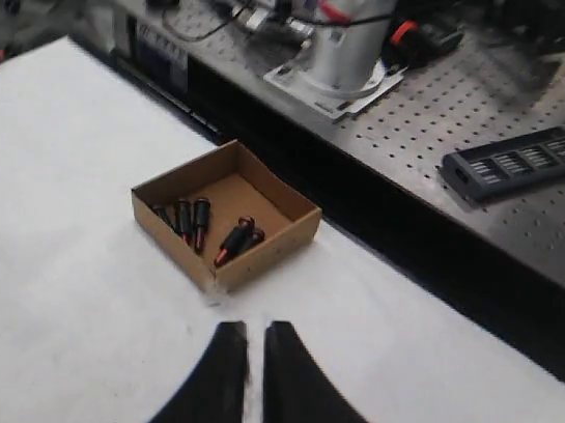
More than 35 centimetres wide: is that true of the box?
no

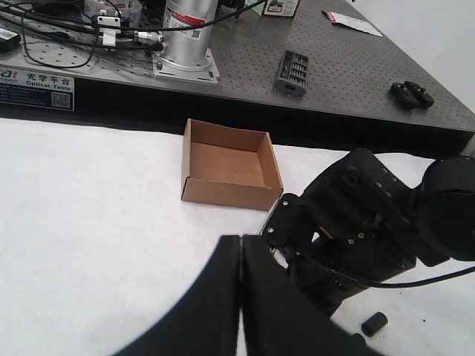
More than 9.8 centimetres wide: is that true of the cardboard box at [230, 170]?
yes

